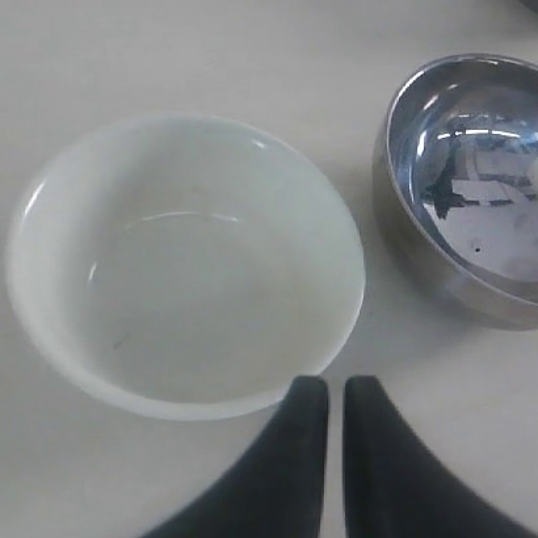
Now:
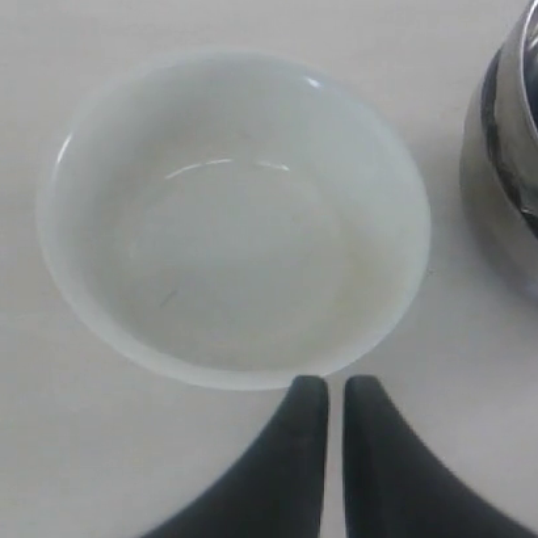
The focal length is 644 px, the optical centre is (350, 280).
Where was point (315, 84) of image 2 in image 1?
[261, 146]
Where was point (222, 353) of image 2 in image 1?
[181, 387]
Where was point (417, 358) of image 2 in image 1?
hidden
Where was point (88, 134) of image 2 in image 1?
[55, 193]
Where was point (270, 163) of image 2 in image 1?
[222, 214]
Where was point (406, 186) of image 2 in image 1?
[343, 231]
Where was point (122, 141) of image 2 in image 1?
[86, 198]
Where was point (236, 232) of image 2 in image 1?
[192, 277]
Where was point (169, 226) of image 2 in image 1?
[130, 273]
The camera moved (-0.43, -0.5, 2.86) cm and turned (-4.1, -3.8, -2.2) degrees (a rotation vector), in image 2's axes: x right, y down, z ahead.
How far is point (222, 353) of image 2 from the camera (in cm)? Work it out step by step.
Match in image 1: (181, 387)
Lens distortion: small
With the camera's turn undone = (181, 387) rotated by (4.1, 3.8, 2.2) degrees = (224, 333)
Shift in y = 333 − 353 = -20 px
Pixels from centre = 333 − 280 = 53 px
Depth = (focal length × move down − pixels from centre × move ahead) / shift = (644 × (-0.5) − 53 × 2.86) / (-20) = (-322 − 151.58) / (-20) = -473.58 / (-20) = 23.7 cm
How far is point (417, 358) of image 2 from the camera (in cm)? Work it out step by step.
Match in image 1: hidden, so can't triangulate
Estimated depth ≈ 26.1 cm
